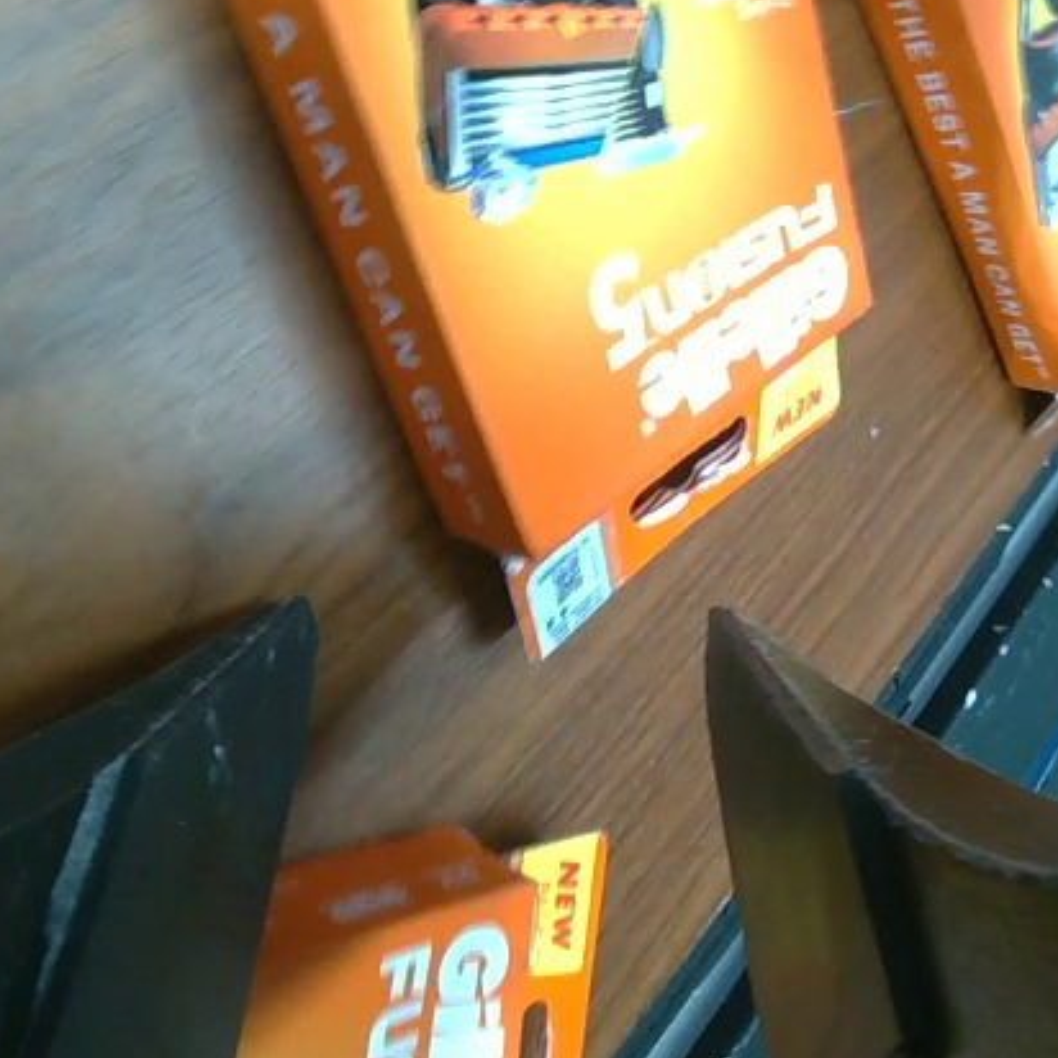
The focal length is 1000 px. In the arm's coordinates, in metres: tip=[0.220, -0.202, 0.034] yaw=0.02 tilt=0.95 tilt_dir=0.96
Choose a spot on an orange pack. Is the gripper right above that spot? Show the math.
Orange pack: at (535, 52)
Going straight down, the gripper lands at: (406, 589)
Error right in the picture ~ 0.008 m
Error up in the picture ~ 0.083 m
Picture right, in the arm's axes = (cos(yaw), sin(yaw)) = (cos(0.02), sin(0.02)) = (1.000, 0.020)
Picture up, in the arm's axes = (-sin(yaw), cos(yaw)) = (-0.020, 1.000)
Move = error right * picture right + error up * picture up = 0.008 * (1.000, 0.020) + 0.083 * (-0.020, 1.000) = (0.006, 0.083) m
Target = tip + move = (0.220, -0.202) + (0.006, 0.083) = (0.226, -0.119) m
Distance to move = sqrt(0.006**2 + 0.083**2) = 0.083 m
Lined up (within 0.02 m)? 0.083 >= 0.02, so no
